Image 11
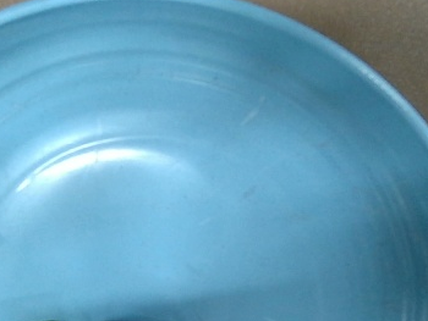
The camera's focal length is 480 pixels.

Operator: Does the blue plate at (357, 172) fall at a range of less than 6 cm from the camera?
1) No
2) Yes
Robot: 1
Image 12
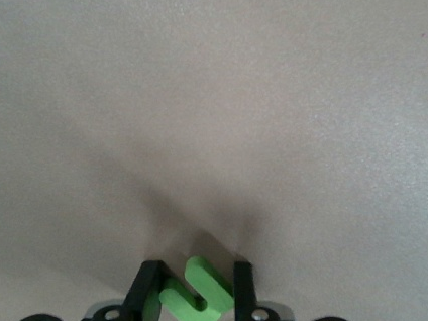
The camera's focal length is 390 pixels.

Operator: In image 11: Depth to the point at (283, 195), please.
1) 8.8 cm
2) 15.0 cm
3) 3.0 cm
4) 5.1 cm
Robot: 2
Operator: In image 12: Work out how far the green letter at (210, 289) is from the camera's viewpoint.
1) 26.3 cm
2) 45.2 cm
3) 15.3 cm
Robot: 3
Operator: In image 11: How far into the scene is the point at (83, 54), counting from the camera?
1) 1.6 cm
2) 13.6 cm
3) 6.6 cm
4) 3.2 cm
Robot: 2
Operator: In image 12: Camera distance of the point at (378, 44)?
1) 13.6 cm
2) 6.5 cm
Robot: 1
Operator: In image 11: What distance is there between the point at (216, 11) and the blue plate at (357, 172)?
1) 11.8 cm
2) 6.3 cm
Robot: 2
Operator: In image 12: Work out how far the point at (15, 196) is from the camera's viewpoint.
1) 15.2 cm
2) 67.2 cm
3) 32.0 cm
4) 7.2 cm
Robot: 1
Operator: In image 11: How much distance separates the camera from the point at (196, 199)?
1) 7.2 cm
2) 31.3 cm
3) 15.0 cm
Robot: 3
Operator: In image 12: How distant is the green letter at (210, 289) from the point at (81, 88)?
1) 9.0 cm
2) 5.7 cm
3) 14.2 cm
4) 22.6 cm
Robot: 1
